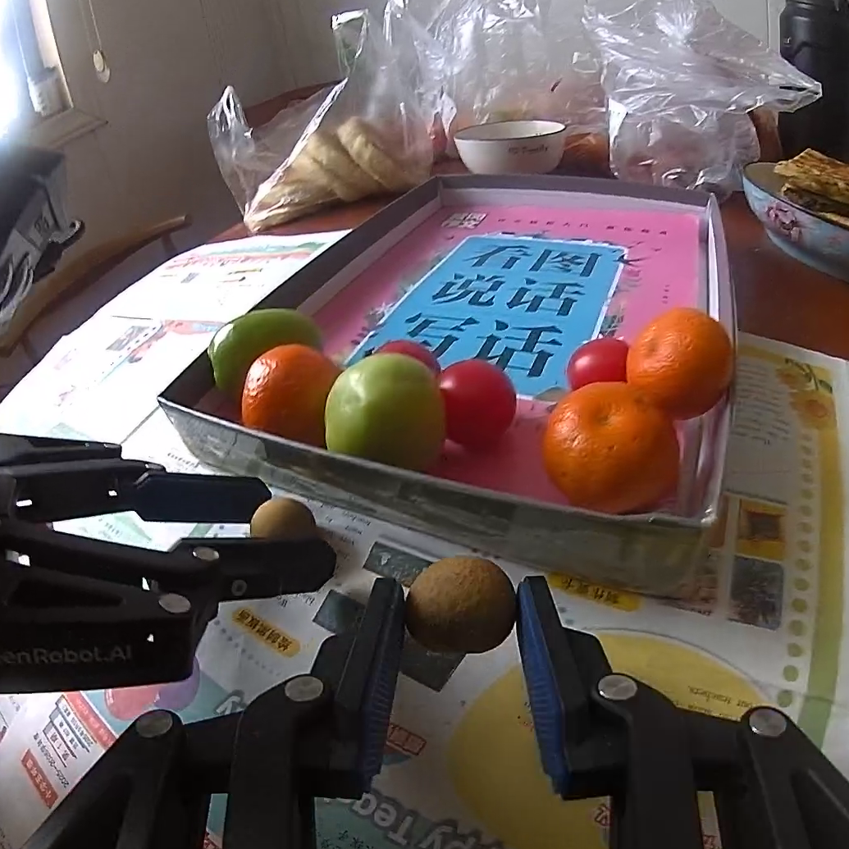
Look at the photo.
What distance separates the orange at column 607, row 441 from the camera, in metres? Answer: It's 0.138 m away.
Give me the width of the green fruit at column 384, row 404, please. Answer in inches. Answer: It measures about 1.5 in.
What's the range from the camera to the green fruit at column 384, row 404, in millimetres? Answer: Looks like 148 mm.
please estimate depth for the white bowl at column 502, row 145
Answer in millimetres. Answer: Approximately 397 mm.
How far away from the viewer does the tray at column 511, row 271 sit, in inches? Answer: It's roughly 11.4 in from the lens.
